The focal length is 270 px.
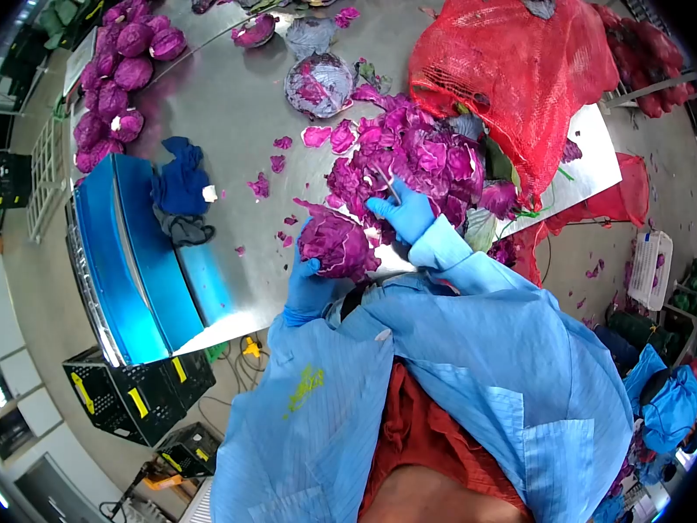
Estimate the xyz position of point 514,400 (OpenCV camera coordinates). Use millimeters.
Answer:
(110, 89, 133)

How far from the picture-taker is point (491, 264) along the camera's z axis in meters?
0.375

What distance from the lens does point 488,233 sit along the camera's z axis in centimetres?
51.7

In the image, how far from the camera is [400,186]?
40.8cm

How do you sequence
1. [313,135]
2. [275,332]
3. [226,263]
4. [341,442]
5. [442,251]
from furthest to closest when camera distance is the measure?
1. [226,263]
2. [313,135]
3. [275,332]
4. [442,251]
5. [341,442]

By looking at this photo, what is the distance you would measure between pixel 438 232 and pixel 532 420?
0.281 m

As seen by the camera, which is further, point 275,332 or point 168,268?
point 168,268

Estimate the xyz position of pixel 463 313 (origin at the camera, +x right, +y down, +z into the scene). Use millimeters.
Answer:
(129, 58, 276)

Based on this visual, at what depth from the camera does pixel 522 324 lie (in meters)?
0.215

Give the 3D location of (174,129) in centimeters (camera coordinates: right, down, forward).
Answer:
(-45.7, -35.5, 53.8)

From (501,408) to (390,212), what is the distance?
1.023 feet

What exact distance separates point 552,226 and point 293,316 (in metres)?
1.327

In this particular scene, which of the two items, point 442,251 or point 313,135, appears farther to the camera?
point 313,135

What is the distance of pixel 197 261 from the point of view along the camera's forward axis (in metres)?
0.570

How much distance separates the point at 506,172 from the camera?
0.448m

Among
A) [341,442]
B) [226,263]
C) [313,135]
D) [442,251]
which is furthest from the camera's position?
[226,263]

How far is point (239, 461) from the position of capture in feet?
0.595

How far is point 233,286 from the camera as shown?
578 millimetres

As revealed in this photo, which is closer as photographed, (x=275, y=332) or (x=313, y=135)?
(x=275, y=332)

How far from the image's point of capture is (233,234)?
0.561 m

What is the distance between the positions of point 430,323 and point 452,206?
31.2cm

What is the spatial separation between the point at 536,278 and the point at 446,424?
0.694 m

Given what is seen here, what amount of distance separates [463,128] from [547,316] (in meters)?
0.427
